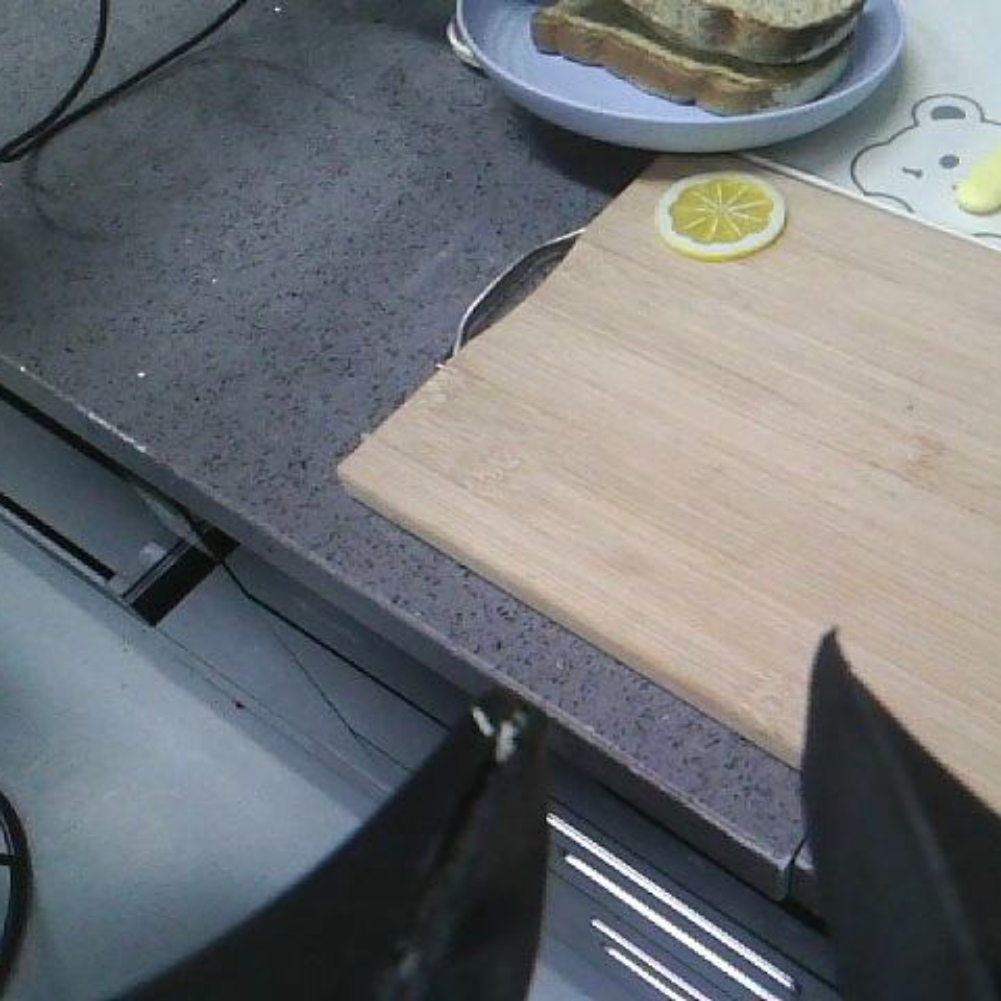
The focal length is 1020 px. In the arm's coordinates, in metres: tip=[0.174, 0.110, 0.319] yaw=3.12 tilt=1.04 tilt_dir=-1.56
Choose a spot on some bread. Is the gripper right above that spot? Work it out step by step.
Bread: at (730, 92)
Going straight down, the gripper lands: below the picture
Error right in the picture ≈ 0.027 m
Error up in the picture ≈ 0.398 m
Picture right, in the arm's axes = (cos(yaw), sin(yaw)) = (cos(3.12), sin(3.12)) = (-1.000, 0.022)
Picture up, in the arm's axes = (-sin(yaw), cos(yaw)) = (-0.022, -1.000)
Move = error right * picture right + error up * picture up = 0.027 * (-1.000, 0.022) + 0.398 * (-0.022, -1.000) = (-0.036, -0.397) m
New position = tip + move = (0.174, 0.110) + (-0.036, -0.397) = (0.138, -0.287) m
Length of the move = sqrt((-0.036)^2 + (-0.397)^2) = 0.399 m
Lined up (within 0.02 m)? 0.399 >= 0.02, so no
